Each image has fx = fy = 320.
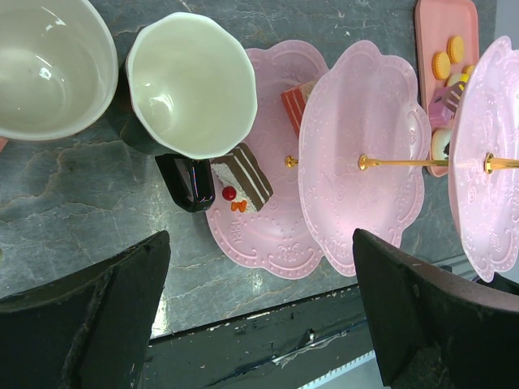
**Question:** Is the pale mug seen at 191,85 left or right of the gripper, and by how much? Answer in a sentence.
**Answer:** My estimate is 2.1 inches left.

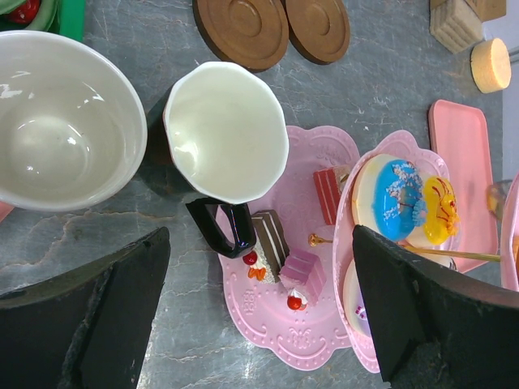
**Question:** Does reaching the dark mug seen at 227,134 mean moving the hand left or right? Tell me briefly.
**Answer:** Left!

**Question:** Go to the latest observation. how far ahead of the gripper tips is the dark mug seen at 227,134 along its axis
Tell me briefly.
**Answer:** Roughly 4.4 inches ahead of the tips.

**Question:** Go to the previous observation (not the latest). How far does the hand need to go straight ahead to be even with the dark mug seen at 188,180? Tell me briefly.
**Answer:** About 2.4 inches, forward only.

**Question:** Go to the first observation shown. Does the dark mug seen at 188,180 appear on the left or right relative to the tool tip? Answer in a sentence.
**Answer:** Pretty sure it's left.

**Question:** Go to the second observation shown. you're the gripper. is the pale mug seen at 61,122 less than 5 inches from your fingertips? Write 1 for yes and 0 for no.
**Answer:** 0

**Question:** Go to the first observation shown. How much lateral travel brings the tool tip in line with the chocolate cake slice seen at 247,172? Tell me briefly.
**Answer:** Just about 0.5 inches left.

